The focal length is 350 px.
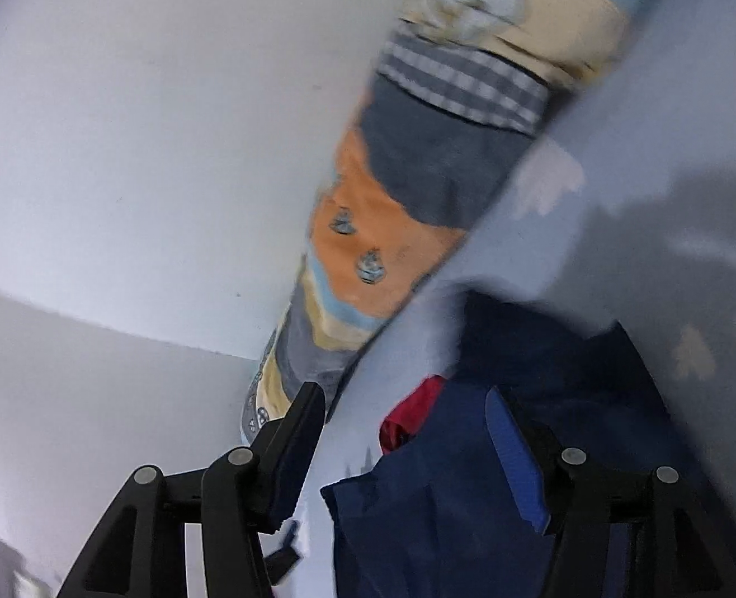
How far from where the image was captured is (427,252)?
338mm

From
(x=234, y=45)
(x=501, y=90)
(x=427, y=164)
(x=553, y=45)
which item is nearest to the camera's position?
(x=553, y=45)

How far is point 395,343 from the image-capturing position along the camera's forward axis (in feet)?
1.295

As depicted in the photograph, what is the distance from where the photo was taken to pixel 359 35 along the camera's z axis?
1.944 feet

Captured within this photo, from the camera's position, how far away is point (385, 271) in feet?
1.196

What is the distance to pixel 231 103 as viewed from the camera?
68.4 centimetres

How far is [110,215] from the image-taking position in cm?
84.0

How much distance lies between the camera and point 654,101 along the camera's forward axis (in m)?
0.119

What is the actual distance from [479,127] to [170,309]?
4.082 ft

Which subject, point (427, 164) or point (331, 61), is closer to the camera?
point (427, 164)

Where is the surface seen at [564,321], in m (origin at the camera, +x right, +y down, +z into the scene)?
(0.111, 0.013, 0.173)

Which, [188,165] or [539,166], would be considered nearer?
[539,166]

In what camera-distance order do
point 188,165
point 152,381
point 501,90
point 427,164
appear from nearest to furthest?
point 501,90 < point 427,164 < point 188,165 < point 152,381

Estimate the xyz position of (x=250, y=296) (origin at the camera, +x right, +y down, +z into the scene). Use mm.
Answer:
(-398, -8, 1120)

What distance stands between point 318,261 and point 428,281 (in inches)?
5.52

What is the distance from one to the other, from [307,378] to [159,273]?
32.22 inches

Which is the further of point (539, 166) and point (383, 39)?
point (383, 39)

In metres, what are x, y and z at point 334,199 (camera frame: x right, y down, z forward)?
(-0.040, -0.113, 0.384)

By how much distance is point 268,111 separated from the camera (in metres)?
0.710

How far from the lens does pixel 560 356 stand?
16.6 cm

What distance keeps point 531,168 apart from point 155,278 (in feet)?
3.900

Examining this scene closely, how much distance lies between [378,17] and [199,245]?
80.2 centimetres

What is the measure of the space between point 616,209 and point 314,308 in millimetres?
365
